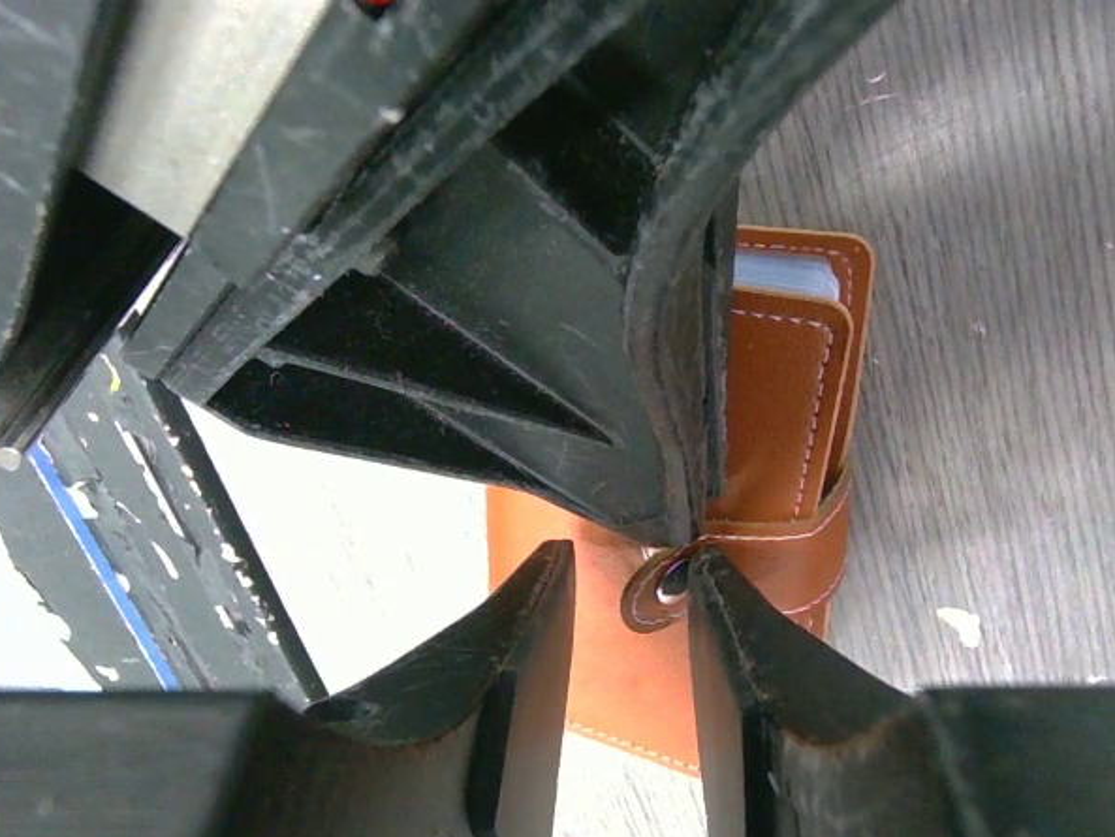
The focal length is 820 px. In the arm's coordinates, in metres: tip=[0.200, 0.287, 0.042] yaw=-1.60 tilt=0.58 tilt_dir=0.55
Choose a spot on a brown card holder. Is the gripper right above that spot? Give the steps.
Brown card holder: at (777, 516)
Going straight down, the gripper lands at: (626, 560)
Gap right in the picture: about 0.027 m
Gap up in the picture: about 0.012 m
Picture right, in the arm's axes = (cos(yaw), sin(yaw)) = (cos(-1.60), sin(-1.60)) = (-0.029, -1.000)
Picture up, in the arm's axes = (-sin(yaw), cos(yaw)) = (1.000, -0.029)
Move = gap right * picture right + gap up * picture up = 0.027 * (-0.029, -1.000) + 0.012 * (1.000, -0.029) = (0.011, -0.027) m
Target = tip + move = (0.200, 0.287) + (0.011, -0.027) = (0.211, 0.260) m
Length of the move = sqrt(0.011^2 + (-0.027)^2) = 0.029 m
Lined up (within 0.02 m)? 0.029 >= 0.02, so no
